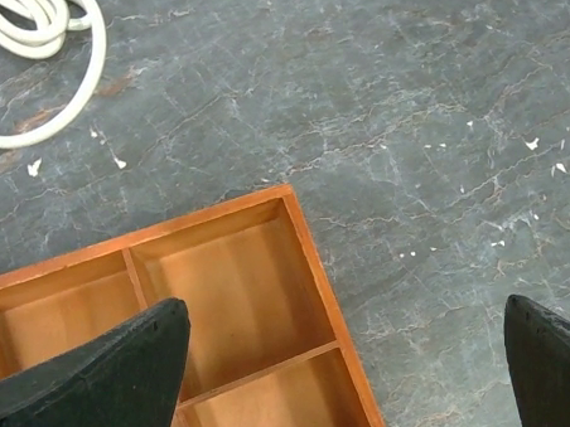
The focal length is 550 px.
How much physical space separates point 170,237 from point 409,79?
192 millimetres

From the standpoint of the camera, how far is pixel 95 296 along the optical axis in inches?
12.34

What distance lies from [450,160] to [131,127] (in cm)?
20.2

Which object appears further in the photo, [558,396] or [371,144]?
[371,144]

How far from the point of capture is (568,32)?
1.264 ft

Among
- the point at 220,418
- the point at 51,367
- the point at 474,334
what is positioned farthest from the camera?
the point at 474,334

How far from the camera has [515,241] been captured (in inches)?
13.37

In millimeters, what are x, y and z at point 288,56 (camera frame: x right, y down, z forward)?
(3, -103, 365)

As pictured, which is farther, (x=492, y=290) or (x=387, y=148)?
(x=387, y=148)

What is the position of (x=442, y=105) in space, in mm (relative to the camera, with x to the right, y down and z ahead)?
(106, -73, 363)

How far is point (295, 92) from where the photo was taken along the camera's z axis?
35.9 centimetres

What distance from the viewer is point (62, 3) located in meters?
0.33

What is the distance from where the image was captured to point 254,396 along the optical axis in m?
0.30

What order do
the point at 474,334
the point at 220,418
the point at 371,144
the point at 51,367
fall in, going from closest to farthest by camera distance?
the point at 51,367 < the point at 220,418 < the point at 474,334 < the point at 371,144

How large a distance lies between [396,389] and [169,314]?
0.21 meters

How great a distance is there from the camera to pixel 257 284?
1.049ft

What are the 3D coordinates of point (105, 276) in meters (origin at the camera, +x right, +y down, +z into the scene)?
(-0.098, 0.035, 0.314)

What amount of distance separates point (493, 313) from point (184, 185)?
20.5cm

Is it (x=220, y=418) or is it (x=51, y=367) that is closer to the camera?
(x=51, y=367)

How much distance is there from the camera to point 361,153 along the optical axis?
350 millimetres

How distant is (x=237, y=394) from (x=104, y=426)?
0.699ft

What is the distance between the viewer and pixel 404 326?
0.32 metres

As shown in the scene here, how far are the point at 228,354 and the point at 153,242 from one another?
77 millimetres
